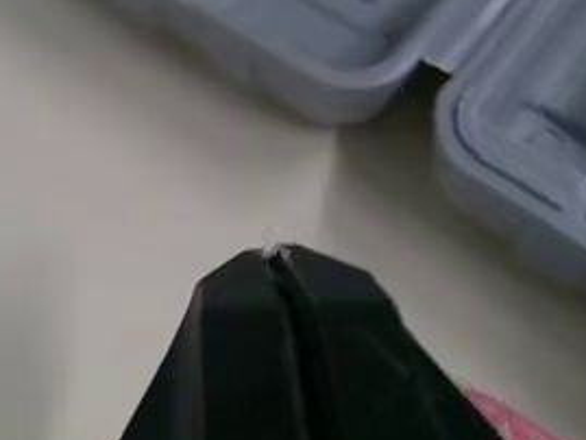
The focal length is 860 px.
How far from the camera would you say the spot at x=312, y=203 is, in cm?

Roughly 16.8 cm

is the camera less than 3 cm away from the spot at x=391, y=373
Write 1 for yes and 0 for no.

0

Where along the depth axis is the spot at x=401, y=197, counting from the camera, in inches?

Roughly 6.7 in

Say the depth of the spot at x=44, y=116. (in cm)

Roughly 17.4 cm

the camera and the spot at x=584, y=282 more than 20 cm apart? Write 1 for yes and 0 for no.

0

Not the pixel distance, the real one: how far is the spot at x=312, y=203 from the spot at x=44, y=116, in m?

Roughly 0.059 m

